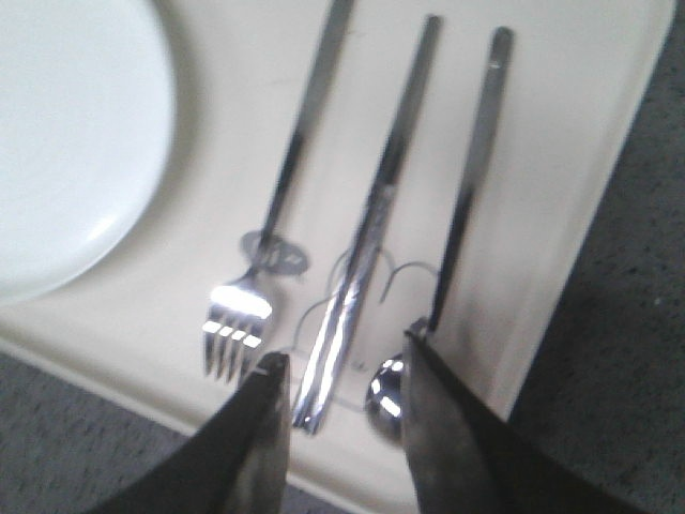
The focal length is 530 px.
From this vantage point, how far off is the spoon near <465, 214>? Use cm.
22.3 centimeters.
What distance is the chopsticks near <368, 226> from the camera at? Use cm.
22.7 centimeters.
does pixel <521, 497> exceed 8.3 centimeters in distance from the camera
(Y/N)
N.
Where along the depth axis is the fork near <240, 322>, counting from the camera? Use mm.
230 millimeters.
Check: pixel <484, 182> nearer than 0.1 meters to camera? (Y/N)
N.
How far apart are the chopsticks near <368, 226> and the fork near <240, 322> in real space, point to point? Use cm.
7.0 centimeters.
